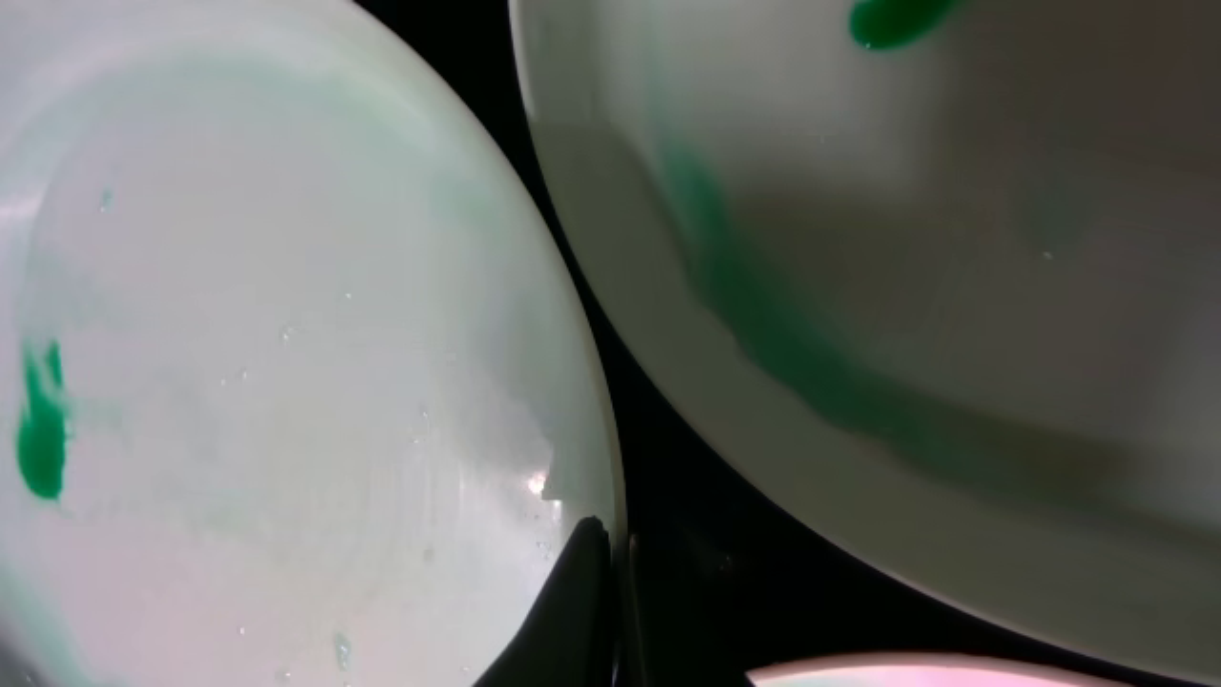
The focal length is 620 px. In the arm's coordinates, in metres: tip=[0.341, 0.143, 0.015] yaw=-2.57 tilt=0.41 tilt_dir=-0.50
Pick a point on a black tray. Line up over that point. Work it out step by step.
Black tray: at (765, 592)
Where the gripper would land: (621, 531)
Error right in the image ≈ 0.025 m
Error up in the image ≈ -0.009 m
Image right, in the arm's axes = (cos(yaw), sin(yaw)) = (cos(-2.57), sin(-2.57)) = (-0.841, -0.541)
Image up, in the arm's axes = (-sin(yaw), cos(yaw)) = (0.541, -0.841)
Move = error right × image right + error up × image up = 0.025 × (-0.841, -0.541) + (-0.009) × (0.541, -0.841) = (-0.026, -0.006) m
Goal = tip + move = (0.341, 0.143) + (-0.026, -0.006) = (0.315, 0.137) m
Distance to move = √((-0.026)² + (-0.006)²) = 0.027 m
Lined up to begin with (within 0.02 m)? 0.027 ≥ 0.02, so no
